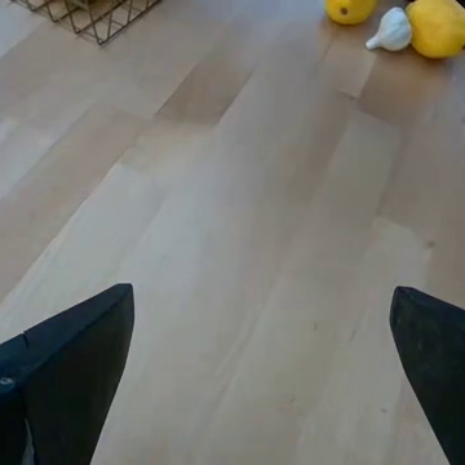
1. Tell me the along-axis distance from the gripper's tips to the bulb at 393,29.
Roughly 13.2 in
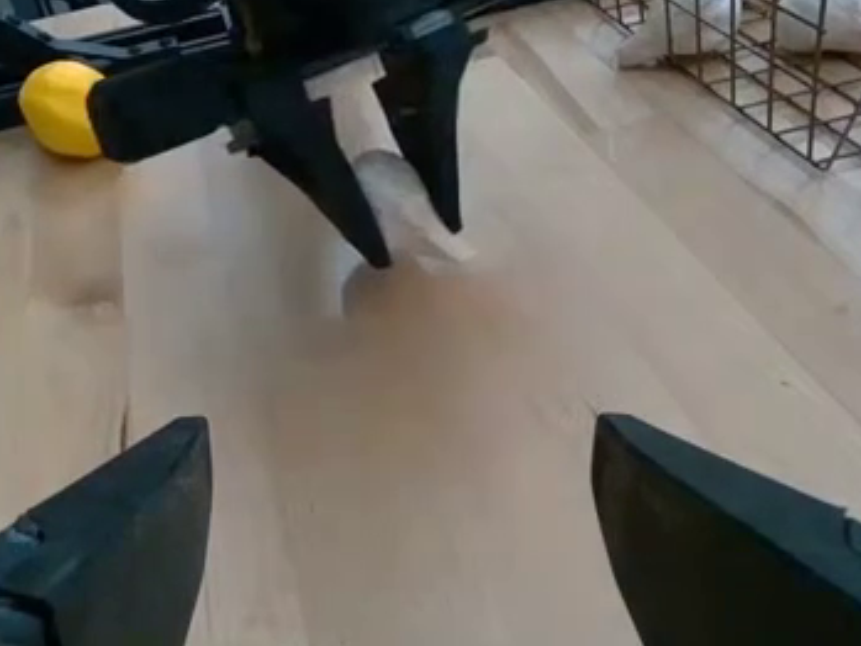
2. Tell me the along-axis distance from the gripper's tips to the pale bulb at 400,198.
Roughly 9.2 in
